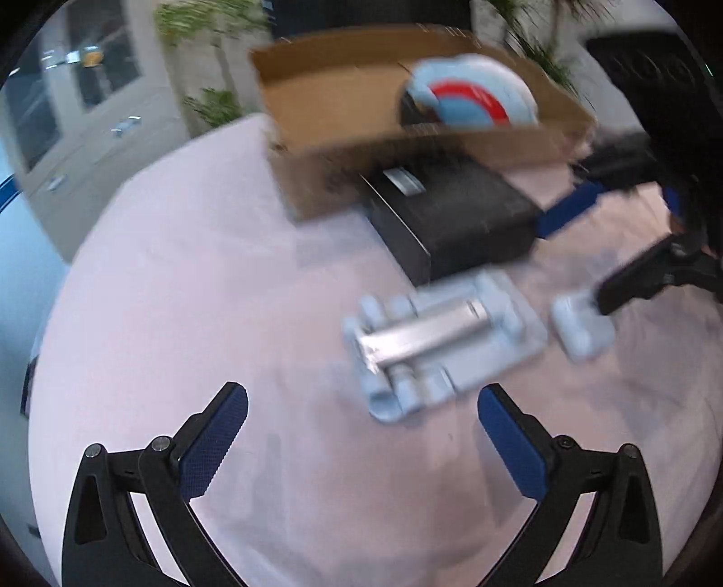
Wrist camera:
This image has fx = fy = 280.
| pixel (346, 340) depth estimate (millimeters) | 154 |
| pixel (411, 164) depth estimate (millimeters) | 190 |
| pixel (185, 342) depth estimate (millimeters) | 164 |
